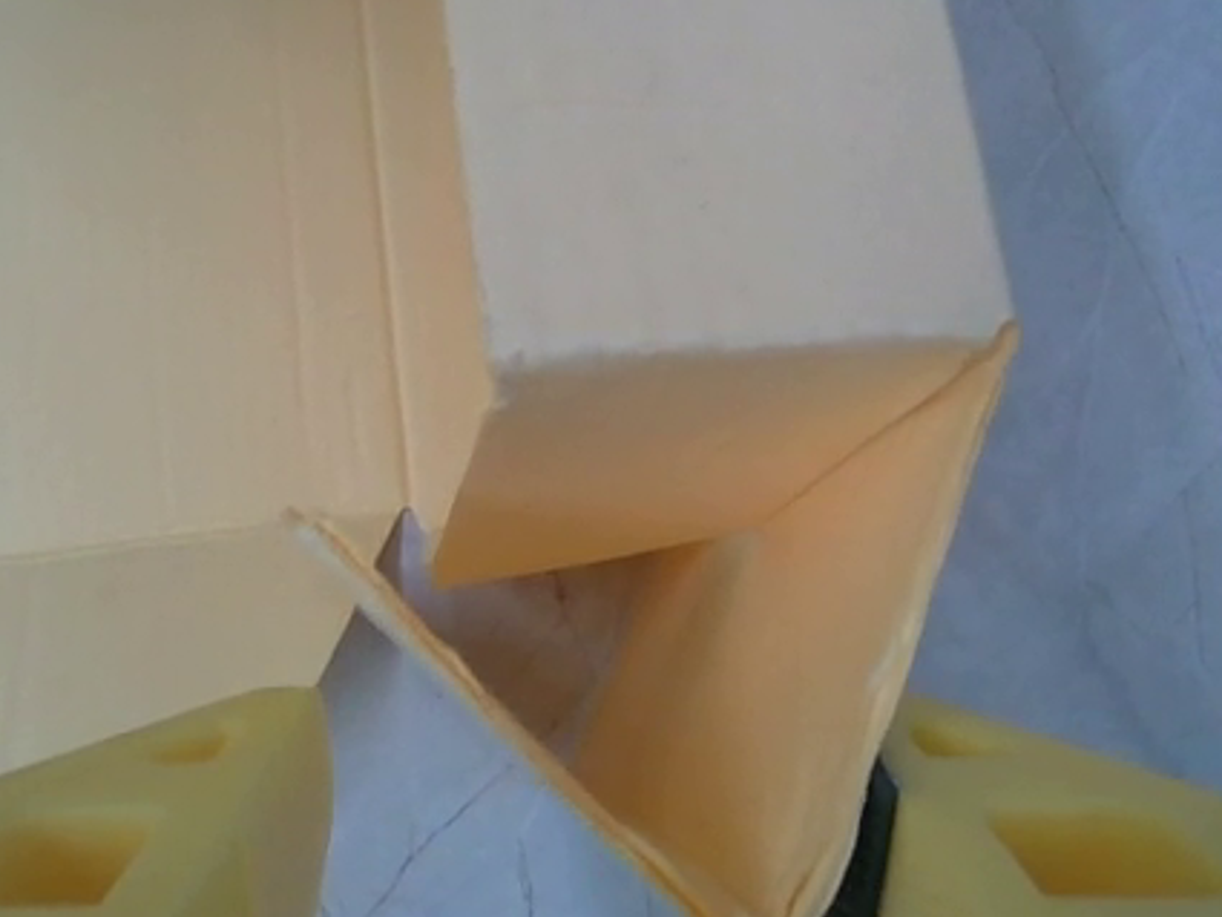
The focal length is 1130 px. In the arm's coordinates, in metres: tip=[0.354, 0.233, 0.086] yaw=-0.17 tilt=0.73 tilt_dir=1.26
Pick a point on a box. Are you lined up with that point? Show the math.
Box: pixel (202, 125)
Where the gripper would land if lowered vertically: (506, 696)
Gap right in the image: about -0.047 m
Gap up in the image: about 0.085 m
Image right, in the arm's axes = (cos(yaw), sin(yaw)) = (cos(-0.17), sin(-0.17)) = (0.986, -0.169)
Image up, in the arm's axes = (-sin(yaw), cos(yaw)) = (0.169, 0.986)
Move = gap right * image right + gap up * image up = -0.047 * (0.986, -0.169) + 0.085 * (0.169, 0.986) = (-0.032, 0.092) m
Target = tip + move = (0.354, 0.233) + (-0.032, 0.092) = (0.322, 0.325) m
Distance to move = sqrt((-0.032)^2 + 0.092^2) = 0.097 m
Lined up (within 0.02 m)? 0.097 >= 0.02, so no
